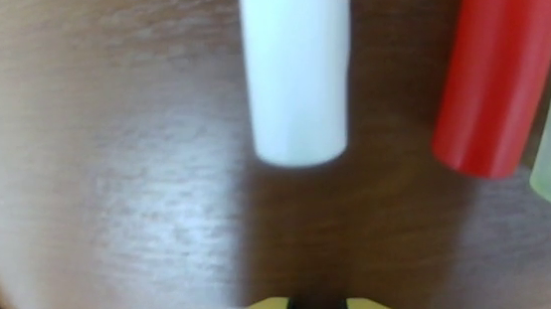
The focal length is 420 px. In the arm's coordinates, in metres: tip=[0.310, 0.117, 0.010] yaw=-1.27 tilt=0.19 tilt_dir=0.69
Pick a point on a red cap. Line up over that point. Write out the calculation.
Red cap: pixel (503, 60)
Where the gripper would land: (338, 299)
Error right in the picture ~ 0.025 m
Error up in the picture ~ 0.060 m
Picture right, in the arm's axes = (cos(yaw), sin(yaw)) = (cos(-1.27), sin(-1.27)) = (0.296, -0.955)
Picture up, in the arm's axes = (-sin(yaw), cos(yaw)) = (0.955, 0.296)
Move = error right * picture right + error up * picture up = 0.025 * (0.296, -0.955) + 0.060 * (0.955, 0.296) = (0.065, -0.006) m
Goal = tip + move = (0.310, 0.117) + (0.065, -0.006) = (0.375, 0.111) m
Distance to move = sqrt(0.065**2 + (-0.006)**2) = 0.065 m
Already lined up (within 0.02 m)? 0.065 >= 0.02, so no
